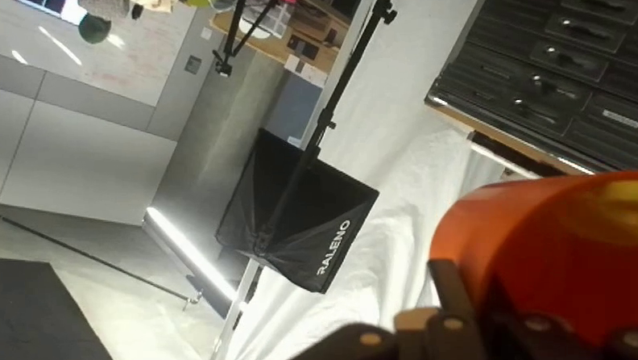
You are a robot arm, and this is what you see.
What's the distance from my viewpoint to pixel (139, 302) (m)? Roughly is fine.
3.9 meters.

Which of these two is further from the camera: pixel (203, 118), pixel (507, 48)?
Pixel (203, 118).

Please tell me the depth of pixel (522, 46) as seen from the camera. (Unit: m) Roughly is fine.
1.6 meters.

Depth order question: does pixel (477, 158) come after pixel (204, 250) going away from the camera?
No.

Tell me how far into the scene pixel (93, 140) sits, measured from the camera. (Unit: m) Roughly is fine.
4.5 meters.

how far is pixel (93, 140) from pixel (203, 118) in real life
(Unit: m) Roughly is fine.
0.8 meters.

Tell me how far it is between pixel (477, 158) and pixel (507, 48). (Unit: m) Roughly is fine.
0.4 meters.

